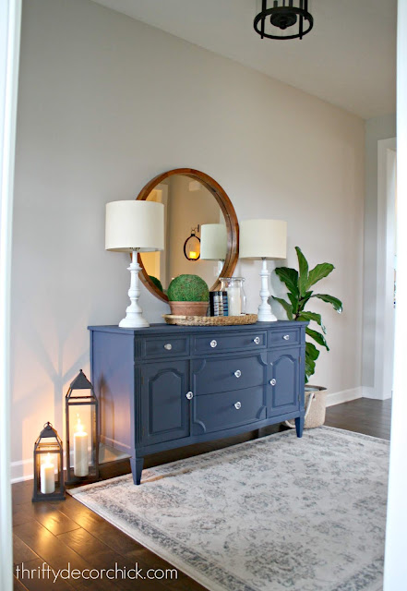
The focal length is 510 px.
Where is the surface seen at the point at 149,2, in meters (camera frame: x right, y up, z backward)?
(-0.33, 1.79, -3.11)

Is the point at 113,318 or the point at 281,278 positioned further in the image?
the point at 281,278

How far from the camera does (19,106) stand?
2.78 m

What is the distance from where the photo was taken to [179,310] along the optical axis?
321 cm

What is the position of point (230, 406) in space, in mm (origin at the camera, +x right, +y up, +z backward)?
(166, -688, -3146)

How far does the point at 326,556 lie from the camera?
196 cm

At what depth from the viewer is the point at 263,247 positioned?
12.0 ft

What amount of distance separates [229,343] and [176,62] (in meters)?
1.99

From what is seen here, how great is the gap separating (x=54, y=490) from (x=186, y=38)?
302cm

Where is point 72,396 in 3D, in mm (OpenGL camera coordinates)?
(-736, -568, -2855)

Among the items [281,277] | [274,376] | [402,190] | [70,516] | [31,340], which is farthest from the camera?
[281,277]

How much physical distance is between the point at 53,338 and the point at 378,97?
3721mm

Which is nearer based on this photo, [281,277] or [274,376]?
[274,376]

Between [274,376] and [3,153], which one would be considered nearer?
[3,153]

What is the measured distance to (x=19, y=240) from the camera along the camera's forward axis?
2787mm

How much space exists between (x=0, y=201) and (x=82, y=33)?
246 centimetres

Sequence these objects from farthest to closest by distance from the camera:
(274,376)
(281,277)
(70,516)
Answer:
(281,277) → (274,376) → (70,516)

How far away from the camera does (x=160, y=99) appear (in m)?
3.44

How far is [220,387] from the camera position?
309cm

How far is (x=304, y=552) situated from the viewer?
1987 millimetres

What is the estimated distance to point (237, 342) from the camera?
321cm

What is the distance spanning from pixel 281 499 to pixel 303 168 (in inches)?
119

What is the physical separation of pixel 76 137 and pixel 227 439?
227 centimetres
